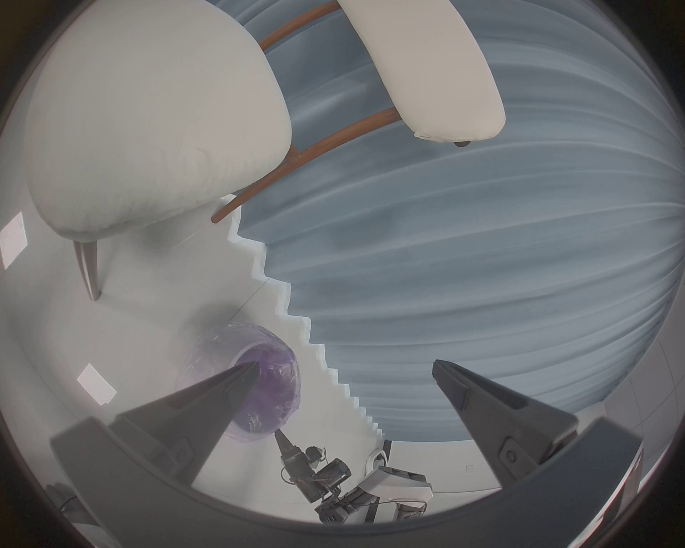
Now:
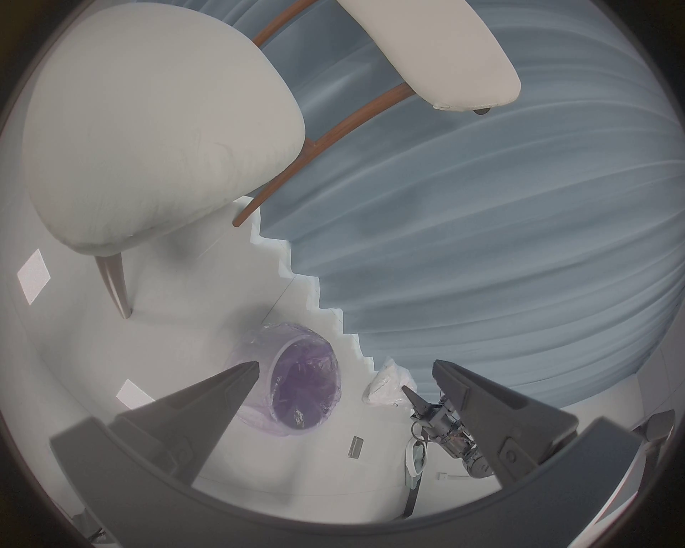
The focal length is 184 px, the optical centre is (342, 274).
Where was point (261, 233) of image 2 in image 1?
[239, 233]
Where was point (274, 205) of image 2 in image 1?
[254, 207]
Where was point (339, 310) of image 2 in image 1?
[308, 319]
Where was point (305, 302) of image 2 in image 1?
[274, 307]
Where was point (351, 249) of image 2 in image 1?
[323, 260]
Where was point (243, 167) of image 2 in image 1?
[218, 173]
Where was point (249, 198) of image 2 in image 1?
[233, 196]
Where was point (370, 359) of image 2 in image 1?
[335, 370]
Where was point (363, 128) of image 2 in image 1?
[350, 145]
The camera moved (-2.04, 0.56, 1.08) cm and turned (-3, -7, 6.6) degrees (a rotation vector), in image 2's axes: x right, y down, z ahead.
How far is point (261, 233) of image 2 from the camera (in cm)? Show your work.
Match in image 1: (239, 233)
Lens distortion: too large to triangulate
Estimated depth ≈ 60.4 cm
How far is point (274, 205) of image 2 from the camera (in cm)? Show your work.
Match in image 1: (254, 207)
Lens distortion: too large to triangulate
Estimated depth ≈ 57.5 cm
